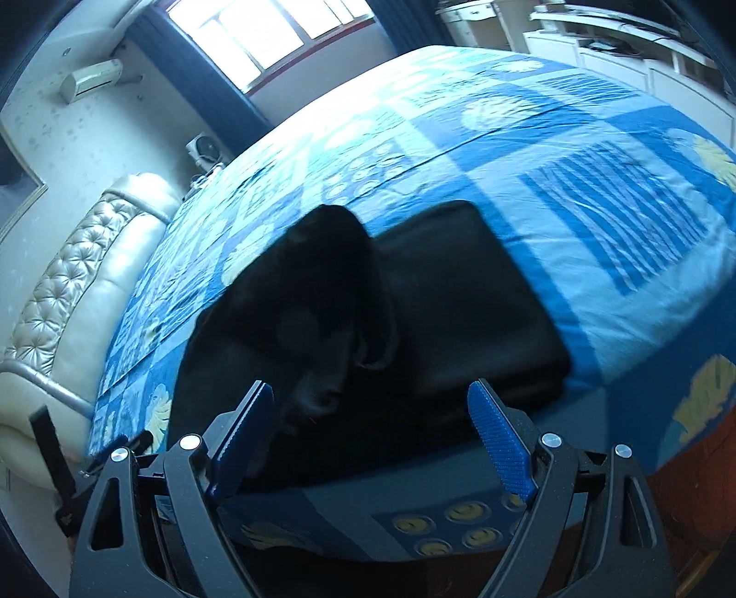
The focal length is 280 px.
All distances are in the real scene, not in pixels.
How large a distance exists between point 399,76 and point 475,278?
3.135 feet

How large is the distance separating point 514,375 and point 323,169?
48.8cm

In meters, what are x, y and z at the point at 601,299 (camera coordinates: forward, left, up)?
(0.148, -0.159, 0.006)

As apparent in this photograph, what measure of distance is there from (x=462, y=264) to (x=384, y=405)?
0.10 metres

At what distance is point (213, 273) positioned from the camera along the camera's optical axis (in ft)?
1.62

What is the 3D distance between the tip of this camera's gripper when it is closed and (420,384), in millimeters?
35

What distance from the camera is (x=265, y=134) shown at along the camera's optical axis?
2.47m

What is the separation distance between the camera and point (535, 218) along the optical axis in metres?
0.20

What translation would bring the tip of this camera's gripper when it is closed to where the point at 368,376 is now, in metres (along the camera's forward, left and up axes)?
(0.042, 0.003, -0.006)

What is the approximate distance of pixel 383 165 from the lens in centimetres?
37.3

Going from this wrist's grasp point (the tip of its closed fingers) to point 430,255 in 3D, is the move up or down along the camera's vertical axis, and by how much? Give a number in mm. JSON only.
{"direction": "up", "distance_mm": 72}

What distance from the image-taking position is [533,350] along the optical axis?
5.15 inches

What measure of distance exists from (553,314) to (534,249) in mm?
59

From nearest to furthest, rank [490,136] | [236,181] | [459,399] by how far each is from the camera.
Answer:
[459,399]
[490,136]
[236,181]

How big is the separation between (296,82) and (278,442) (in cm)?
329.1

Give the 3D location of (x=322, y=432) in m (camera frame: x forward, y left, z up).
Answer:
(0.181, 0.034, -0.086)

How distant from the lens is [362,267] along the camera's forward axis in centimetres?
18.8

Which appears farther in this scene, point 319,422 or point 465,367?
point 319,422

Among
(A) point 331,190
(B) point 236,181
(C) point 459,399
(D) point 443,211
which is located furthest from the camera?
(B) point 236,181

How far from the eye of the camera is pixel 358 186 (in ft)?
1.23

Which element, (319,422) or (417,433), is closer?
(417,433)

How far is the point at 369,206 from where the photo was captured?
13.01 inches

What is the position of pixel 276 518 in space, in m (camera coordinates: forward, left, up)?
(0.185, 0.083, -0.183)

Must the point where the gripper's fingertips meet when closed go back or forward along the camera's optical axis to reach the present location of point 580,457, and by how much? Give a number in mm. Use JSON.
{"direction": "back", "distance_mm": 70}

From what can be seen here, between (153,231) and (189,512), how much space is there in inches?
74.30

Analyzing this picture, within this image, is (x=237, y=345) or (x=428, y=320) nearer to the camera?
(x=428, y=320)

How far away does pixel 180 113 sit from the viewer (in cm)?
197.0
